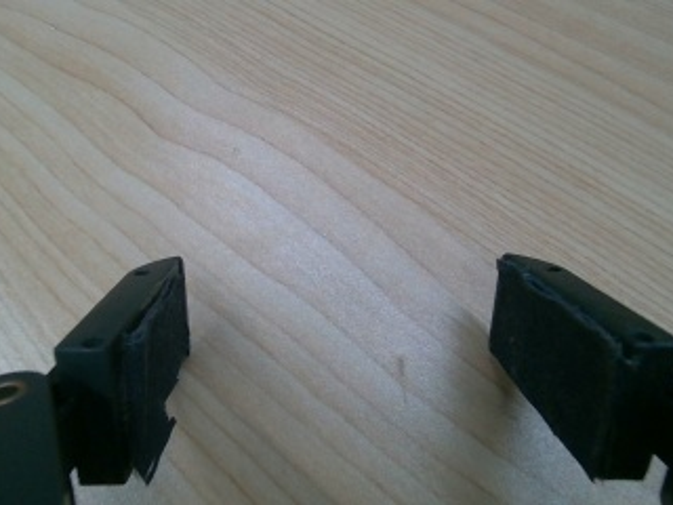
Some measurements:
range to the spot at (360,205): 5.0 in.
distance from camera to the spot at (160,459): 3.6 in.
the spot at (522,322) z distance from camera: 3.3 in.
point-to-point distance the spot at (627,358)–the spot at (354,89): 4.5 in.
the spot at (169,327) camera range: 3.1 in.
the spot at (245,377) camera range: 4.0 in.
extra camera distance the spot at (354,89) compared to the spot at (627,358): 3.3 in.
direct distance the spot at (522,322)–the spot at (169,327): 2.5 in.
